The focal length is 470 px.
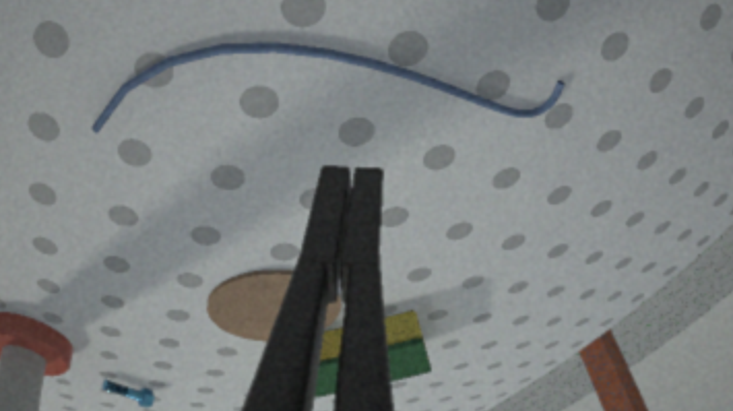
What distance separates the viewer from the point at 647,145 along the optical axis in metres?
0.283

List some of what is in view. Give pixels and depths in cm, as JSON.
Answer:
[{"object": "coaster", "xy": [255, 302], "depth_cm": 33.2}, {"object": "bolt", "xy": [129, 391], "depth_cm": 42.3}]

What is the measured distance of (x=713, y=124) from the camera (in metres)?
0.281

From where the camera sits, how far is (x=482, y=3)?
192mm

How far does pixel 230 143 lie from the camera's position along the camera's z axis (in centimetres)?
22.9

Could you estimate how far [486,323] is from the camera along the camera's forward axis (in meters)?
0.432

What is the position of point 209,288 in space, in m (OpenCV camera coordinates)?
(-0.110, 0.059, 0.319)

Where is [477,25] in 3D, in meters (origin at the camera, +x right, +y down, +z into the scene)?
(0.051, -0.081, 0.200)

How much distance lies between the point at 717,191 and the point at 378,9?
14.29 inches

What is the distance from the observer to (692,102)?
0.259 metres

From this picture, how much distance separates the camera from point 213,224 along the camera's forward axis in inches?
10.66

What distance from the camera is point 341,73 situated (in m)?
0.209
